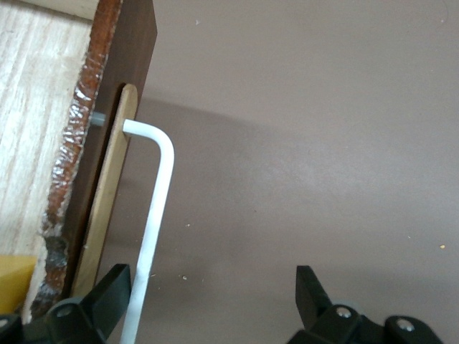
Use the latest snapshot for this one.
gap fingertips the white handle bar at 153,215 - 2in.
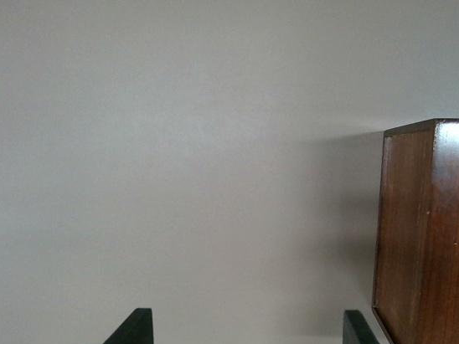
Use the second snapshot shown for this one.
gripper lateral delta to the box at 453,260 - 9in to the right.
